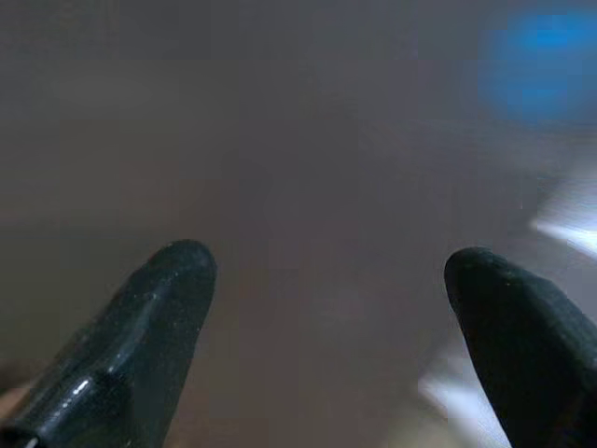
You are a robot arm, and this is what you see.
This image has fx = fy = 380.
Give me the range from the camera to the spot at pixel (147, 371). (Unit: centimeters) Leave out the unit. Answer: 6.3
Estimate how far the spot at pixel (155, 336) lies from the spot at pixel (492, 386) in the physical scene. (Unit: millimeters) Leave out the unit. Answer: 68
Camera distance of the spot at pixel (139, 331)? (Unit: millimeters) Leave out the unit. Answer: 62
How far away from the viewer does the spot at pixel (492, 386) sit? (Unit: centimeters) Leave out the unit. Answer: 7.8
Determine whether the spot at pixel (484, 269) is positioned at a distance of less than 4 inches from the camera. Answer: yep
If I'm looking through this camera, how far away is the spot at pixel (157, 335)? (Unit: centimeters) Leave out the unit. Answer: 6.5
